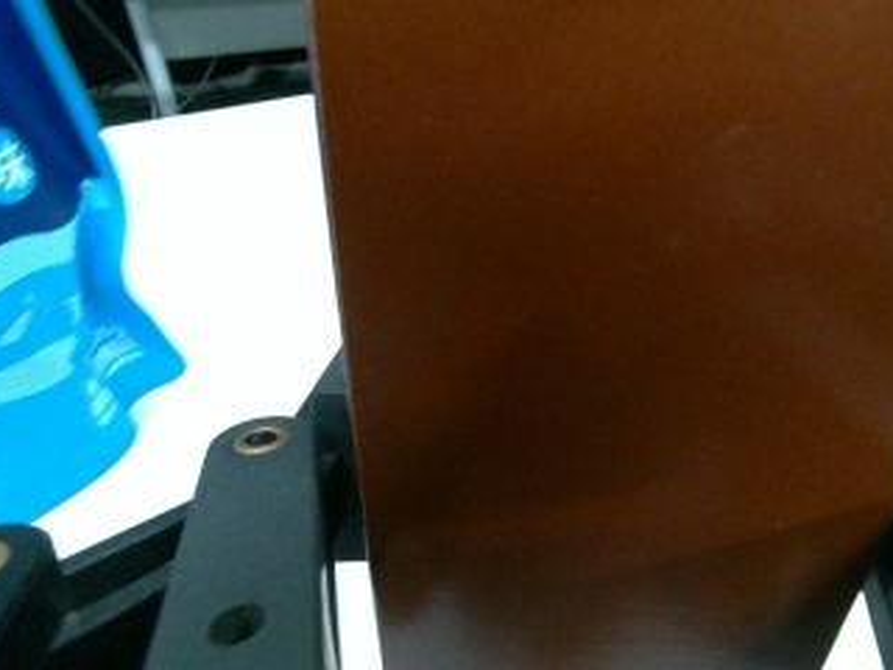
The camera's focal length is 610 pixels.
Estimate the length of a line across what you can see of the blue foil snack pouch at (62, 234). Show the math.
True span ≈ 13.1 cm
Endpoints: (62, 43), (62, 501)
Span in the image = 501 - 43 = 458 px
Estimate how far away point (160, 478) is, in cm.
19.7
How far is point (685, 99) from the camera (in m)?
0.044
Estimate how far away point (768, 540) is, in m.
0.070
